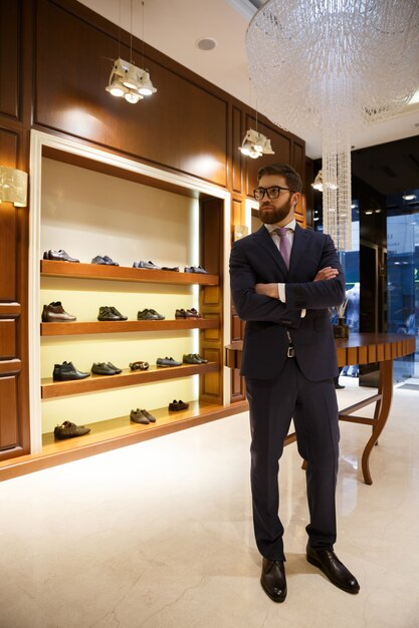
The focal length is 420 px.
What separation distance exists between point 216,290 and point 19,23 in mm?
2989

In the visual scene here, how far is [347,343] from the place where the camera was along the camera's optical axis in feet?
8.64

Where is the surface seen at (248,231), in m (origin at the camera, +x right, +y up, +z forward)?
(0.48, 1.01, 5.05)

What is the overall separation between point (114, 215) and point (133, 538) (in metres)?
3.11

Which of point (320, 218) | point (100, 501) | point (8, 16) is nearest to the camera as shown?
point (100, 501)

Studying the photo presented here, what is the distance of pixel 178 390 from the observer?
488cm

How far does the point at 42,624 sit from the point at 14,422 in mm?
1759

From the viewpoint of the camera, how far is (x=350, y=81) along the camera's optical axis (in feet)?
9.13

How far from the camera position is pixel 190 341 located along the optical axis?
502cm

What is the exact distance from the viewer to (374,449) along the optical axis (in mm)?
3361

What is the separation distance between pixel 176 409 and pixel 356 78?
3.36 m

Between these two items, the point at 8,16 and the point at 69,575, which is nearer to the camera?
the point at 69,575

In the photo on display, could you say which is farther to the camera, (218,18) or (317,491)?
(218,18)

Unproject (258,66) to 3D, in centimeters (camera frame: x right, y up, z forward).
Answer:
(33, 166, 279)

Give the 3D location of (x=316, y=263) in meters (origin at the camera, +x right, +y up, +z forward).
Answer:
(0.45, 0.21, 1.76)

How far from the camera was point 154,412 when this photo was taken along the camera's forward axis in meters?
4.48

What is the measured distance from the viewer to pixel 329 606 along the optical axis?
5.03 ft

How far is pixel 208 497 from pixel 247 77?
4.29 meters

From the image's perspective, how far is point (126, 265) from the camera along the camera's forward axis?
4.34 m

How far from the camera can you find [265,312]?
5.38 feet

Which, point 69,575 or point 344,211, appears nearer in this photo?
point 69,575

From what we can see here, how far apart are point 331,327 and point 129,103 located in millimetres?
3119

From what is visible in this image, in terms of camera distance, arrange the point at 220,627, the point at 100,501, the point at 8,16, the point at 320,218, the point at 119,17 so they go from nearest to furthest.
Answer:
1. the point at 220,627
2. the point at 100,501
3. the point at 8,16
4. the point at 119,17
5. the point at 320,218
